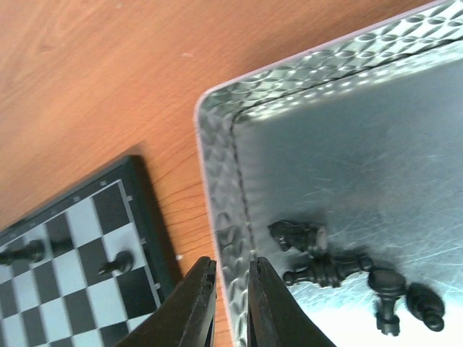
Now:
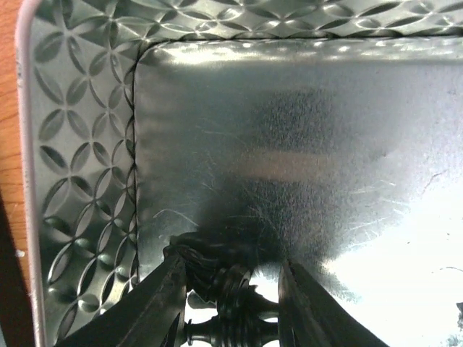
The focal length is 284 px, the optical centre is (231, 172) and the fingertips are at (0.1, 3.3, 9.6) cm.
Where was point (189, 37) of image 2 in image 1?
[258, 102]
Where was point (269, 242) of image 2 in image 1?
[333, 205]
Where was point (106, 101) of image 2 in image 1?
[224, 144]
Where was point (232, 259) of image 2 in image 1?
[312, 222]
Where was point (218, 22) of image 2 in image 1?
[272, 90]
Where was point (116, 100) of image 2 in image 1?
[228, 143]
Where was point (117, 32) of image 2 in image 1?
[225, 109]
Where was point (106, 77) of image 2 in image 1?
[222, 132]
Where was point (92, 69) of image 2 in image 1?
[217, 128]
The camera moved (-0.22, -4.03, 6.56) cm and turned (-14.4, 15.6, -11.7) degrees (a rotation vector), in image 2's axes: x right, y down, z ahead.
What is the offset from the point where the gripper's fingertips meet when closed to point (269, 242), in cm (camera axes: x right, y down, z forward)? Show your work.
In image 1: (333, 205)
Lens distortion: small
Without the rotation = (333, 205) rotated by (14.4, -15.6, 11.7) degrees = (250, 145)
Disparity in y = 145 - 242 = -97 px
Pixels from centre = 145 - 172 = -27 px
Depth = (focal length * move down - pixels from centre * move ahead) / disparity = (284 * (-4.03) - (-27) * 6.56) / (-97) = (-1144.52 - (-177.12)) / (-97) = -967.4 / (-97) = 10.0 cm
Right of the camera = (x - centre x) * depth / focal length = (269 - 231) * 10.0 / 284 = 1.3 cm
Down from the camera = (y - centre y) * depth / focal length = (242 - 172) * 10.0 / 284 = 2.5 cm
Offset = (right, down, depth) - fingertips = (1.3, 2.5, 10.0) - (0.1, 3.3, 9.6) = (1.2, -0.8, 0.4) cm
If I closed now, would that point be between the fingertips? maybe
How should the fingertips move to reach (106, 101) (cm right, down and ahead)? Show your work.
In image 1: (224, 144)
Lens distortion: small
Without the rotation = (224, 144) rotated by (14.4, -15.6, 11.7) degrees = (156, 56)
Disparity in x = 156 - 106 = 50 px
Pixels from centre = 156 - 231 = -75 px
Depth = (focal length * move right - pixels from centre * move ahead) / disparity = (284 * (-0.22) - (-75) * 6.56) / 50 = (-62.48 - (-492)) / 50 = 429.52 / 50 = 8.6 cm
Right of the camera = (x - centre x) * depth / focal length = (106 - 231) * 8.6 / 284 = -3.8 cm
Down from the camera = (y - centre y) * depth / focal length = (101 - 172) * 8.6 / 284 = -2.1 cm
Offset = (right, down, depth) - fingertips = (-3.8, -2.1, 8.6) - (0.1, 3.3, 9.6) = (-3.9, -5.4, -1.0) cm
If I closed now, would that point be between the fingertips? no
